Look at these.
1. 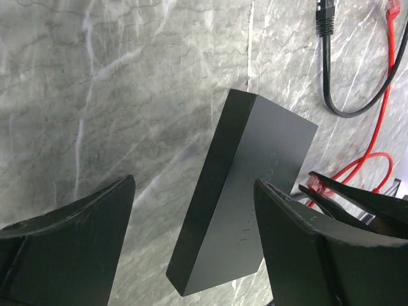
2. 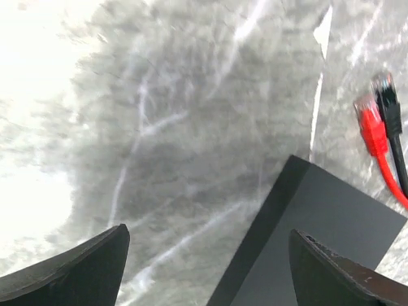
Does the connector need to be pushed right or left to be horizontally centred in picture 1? Left.
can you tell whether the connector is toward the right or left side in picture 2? Right.
